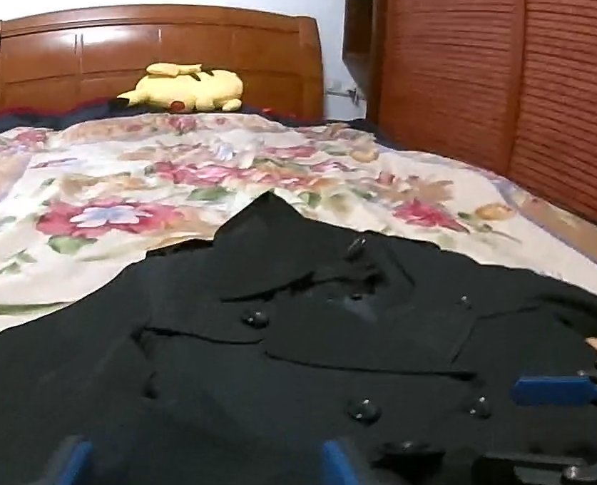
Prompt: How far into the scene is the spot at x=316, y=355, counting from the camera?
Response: Around 27.8 cm

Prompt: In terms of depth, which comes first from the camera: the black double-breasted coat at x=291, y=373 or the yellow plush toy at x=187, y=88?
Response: The black double-breasted coat

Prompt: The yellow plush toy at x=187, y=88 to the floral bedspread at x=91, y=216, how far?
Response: Around 98.7 cm

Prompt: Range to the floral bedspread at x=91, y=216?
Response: Around 51.8 cm

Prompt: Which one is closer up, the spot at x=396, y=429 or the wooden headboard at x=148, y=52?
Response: The spot at x=396, y=429

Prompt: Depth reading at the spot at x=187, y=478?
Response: Around 17.5 cm

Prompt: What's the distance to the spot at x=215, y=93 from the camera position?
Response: Around 141.2 cm

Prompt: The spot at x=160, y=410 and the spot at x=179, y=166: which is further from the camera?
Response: The spot at x=179, y=166

